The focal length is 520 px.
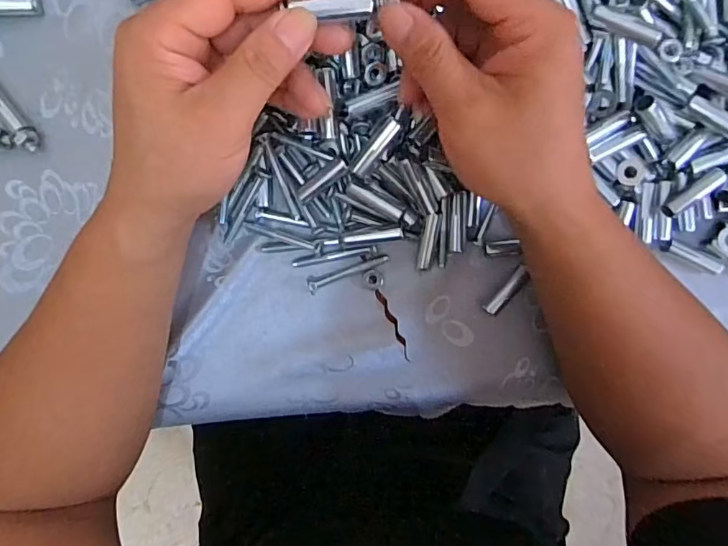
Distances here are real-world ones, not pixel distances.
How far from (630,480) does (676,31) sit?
0.28m

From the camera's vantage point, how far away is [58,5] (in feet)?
1.06

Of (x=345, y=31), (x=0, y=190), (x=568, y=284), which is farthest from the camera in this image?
(x=0, y=190)

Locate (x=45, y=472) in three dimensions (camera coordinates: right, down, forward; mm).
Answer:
(-175, 110, 277)

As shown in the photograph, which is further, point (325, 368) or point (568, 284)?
point (325, 368)

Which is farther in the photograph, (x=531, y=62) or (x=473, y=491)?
(x=473, y=491)

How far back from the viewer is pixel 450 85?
230mm

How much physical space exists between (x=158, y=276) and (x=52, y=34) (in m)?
0.19

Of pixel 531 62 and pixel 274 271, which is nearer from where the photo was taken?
pixel 531 62

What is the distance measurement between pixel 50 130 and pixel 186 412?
0.680ft

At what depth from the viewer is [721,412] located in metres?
0.28

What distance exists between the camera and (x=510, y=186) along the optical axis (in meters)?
0.24

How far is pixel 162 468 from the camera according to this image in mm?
1137

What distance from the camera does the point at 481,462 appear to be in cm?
49.9

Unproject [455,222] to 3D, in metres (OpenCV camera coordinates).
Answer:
(0.058, -0.032, 0.331)

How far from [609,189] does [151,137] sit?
279 mm

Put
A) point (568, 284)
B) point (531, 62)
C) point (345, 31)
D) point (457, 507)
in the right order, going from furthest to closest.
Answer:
point (457, 507)
point (568, 284)
point (345, 31)
point (531, 62)

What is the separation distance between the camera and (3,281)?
0.34m

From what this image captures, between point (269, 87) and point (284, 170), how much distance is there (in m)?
0.10

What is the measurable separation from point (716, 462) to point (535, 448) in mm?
235

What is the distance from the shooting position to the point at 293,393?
351 mm

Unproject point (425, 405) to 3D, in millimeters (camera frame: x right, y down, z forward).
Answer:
(42, 93, 362)

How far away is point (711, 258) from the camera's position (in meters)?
0.35
